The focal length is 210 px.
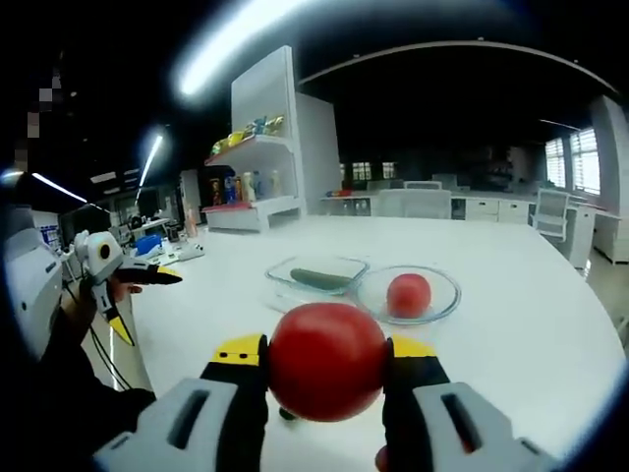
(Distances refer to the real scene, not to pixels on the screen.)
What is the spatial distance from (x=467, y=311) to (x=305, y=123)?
3420 mm

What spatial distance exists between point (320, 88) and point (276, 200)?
3.29 m

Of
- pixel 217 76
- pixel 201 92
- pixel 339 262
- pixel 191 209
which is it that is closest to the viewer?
pixel 339 262

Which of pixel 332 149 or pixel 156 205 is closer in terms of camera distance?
pixel 332 149

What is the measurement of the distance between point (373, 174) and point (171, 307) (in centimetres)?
392.3

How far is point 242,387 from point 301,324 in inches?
1.61

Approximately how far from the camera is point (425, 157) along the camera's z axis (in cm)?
319.8

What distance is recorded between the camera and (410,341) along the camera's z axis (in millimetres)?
89

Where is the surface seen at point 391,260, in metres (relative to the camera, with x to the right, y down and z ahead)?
(0.194, 0.066, 0.575)

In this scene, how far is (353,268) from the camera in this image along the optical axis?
436 millimetres

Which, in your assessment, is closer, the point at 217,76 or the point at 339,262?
the point at 339,262

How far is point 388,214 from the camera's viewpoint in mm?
1228

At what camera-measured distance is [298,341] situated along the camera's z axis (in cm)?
8.1

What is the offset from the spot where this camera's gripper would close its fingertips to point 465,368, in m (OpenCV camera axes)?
(0.172, 0.116, 0.054)

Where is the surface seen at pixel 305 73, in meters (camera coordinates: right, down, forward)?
(-0.309, -2.620, 2.522)

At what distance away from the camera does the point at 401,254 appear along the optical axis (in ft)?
1.98

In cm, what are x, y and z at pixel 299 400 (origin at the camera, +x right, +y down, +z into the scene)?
(-1.1, 7.1, 6.9)

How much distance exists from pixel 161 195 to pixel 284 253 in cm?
656.2

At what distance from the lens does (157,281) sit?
26.8 centimetres

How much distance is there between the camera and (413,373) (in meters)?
0.06

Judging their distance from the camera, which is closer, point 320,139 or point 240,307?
point 240,307

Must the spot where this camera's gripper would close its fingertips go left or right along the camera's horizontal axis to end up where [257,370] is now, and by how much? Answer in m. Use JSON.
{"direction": "left", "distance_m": 0.038}

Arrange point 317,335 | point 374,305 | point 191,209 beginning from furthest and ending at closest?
point 191,209, point 374,305, point 317,335

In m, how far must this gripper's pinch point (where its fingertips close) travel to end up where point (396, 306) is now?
0.21

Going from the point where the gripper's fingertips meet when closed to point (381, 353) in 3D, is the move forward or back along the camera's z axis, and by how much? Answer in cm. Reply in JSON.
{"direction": "back", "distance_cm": 4.5}

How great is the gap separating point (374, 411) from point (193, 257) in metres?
0.88

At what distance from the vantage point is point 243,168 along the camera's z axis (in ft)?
4.92
